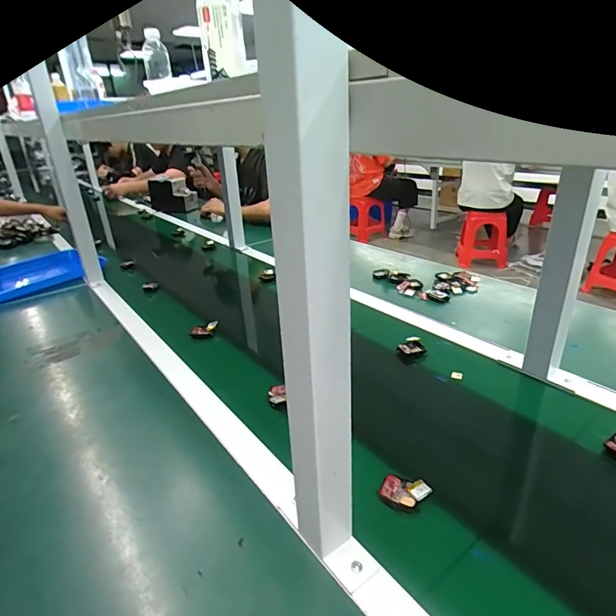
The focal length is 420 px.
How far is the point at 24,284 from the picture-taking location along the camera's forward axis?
107.4cm

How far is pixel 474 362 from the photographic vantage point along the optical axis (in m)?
0.692

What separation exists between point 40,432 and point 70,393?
3.56 inches

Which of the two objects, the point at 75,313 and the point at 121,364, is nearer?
the point at 121,364

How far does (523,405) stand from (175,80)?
128.1 centimetres

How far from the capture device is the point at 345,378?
332 millimetres

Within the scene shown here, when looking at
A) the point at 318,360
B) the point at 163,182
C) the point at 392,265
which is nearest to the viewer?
the point at 318,360

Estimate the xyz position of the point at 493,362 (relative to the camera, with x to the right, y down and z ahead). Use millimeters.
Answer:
(303, 89, 679)

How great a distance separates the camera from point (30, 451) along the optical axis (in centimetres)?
55.1

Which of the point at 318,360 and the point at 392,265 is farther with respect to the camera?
the point at 392,265

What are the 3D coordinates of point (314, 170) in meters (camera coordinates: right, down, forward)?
(0.004, -0.083, 0.251)

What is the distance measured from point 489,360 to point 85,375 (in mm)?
675

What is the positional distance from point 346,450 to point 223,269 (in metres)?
1.556

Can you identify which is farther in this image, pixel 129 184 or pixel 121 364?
pixel 129 184

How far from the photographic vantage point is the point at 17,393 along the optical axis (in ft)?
2.076

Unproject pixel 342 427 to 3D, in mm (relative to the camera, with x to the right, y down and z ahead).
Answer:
(29, 100, 348)

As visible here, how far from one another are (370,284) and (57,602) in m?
0.827

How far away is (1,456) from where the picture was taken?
21.44 inches

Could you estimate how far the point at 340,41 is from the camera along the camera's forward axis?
0.771ft

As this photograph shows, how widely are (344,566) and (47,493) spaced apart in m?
0.353

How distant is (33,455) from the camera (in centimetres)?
54.3

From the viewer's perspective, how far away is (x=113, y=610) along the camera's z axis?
368mm

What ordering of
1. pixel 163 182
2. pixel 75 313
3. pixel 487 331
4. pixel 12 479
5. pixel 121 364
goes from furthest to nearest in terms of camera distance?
pixel 163 182, pixel 75 313, pixel 487 331, pixel 121 364, pixel 12 479
